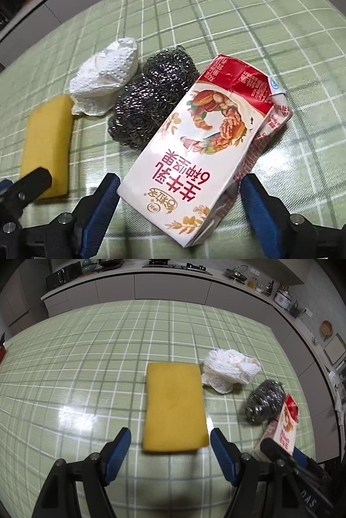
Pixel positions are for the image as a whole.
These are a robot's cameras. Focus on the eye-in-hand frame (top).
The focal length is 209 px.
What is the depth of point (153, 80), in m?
0.123
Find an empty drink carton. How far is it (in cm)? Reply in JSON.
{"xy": [205, 146], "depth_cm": 10.4}
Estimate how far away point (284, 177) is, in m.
0.113
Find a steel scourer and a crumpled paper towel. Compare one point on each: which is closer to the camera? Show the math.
Steel scourer: at (150, 99), depth ≈ 12.1 cm
Crumpled paper towel: at (107, 73), depth ≈ 15.4 cm
Depths: 12.1 < 15.4
Closer: steel scourer
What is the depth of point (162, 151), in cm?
10.7
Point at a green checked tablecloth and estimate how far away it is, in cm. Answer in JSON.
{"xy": [330, 58], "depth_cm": 13.3}
